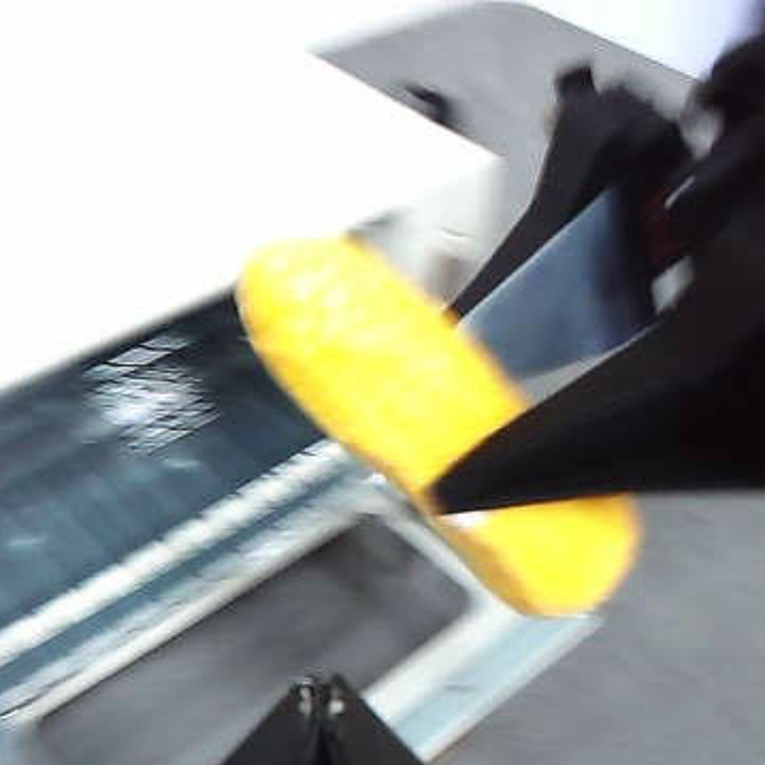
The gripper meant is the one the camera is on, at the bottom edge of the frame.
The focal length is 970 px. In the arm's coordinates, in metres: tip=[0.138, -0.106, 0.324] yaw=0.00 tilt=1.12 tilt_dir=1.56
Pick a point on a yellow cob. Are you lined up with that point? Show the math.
Yellow cob: at (422, 414)
Spot straight below the gripper: below the image
Offset right in the image ≈ 0.020 m
Offset up in the image ≈ 0.089 m
Image right, in the arm's axes = (cos(yaw), sin(yaw)) = (cos(0.00), sin(0.00)) = (1.000, 0.000)
Image up, in the arm's axes = (-sin(yaw), cos(yaw)) = (0.000, 1.000)
Move = offset right * image right + offset up * image up = 0.020 * (1.000, 0.000) + 0.089 * (0.000, 1.000) = (0.020, 0.089) m
Target = tip + move = (0.138, -0.106) + (0.020, 0.089) = (0.158, -0.017) m
Distance to move = sqrt(0.020^2 + 0.089^2) = 0.091 m
Lined up (within 0.02 m)? 0.091 >= 0.02, so no
